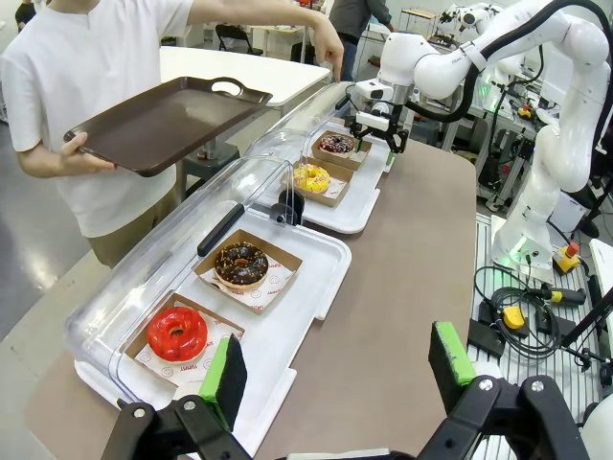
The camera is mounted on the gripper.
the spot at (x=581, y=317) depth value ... 2.5 ft
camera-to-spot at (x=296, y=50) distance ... 11.4 ft
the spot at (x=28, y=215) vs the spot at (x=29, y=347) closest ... the spot at (x=29, y=347)
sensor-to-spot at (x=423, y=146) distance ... 3.5 ft
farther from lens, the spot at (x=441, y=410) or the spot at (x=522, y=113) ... the spot at (x=522, y=113)
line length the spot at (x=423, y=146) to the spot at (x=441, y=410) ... 2.7 ft
